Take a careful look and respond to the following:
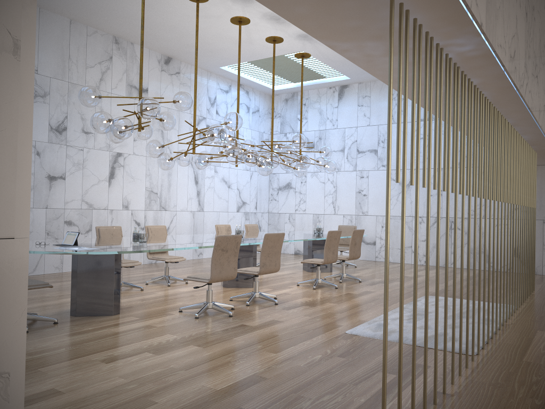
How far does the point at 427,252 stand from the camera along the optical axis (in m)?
3.04

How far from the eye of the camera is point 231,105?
1348 centimetres

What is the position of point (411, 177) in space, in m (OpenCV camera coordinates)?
(0.81, -0.16, 2.77)

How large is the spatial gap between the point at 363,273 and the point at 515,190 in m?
4.44

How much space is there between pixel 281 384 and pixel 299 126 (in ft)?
38.0

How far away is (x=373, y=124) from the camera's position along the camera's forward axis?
13.1 metres

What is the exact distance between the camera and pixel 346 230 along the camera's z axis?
38.5 feet

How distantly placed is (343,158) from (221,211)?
3807 mm

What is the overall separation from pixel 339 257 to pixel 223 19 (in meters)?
5.11

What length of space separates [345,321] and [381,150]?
8.13m

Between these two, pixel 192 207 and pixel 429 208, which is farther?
pixel 192 207

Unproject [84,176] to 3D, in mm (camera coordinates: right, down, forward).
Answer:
(-3829, -581, 9634)

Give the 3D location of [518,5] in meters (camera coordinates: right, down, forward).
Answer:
(2.27, -1.84, 4.36)

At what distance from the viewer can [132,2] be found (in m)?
8.53

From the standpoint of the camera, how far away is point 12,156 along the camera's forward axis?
0.60m

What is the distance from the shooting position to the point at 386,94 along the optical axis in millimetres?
12916

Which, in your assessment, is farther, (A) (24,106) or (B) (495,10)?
(B) (495,10)

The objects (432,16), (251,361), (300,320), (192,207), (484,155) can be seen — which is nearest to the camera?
(432,16)

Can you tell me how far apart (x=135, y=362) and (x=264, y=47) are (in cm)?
837

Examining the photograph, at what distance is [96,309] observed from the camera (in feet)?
18.4

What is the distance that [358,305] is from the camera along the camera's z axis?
21.9 ft

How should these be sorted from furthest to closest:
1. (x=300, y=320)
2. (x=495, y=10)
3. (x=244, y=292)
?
(x=244, y=292) → (x=300, y=320) → (x=495, y=10)
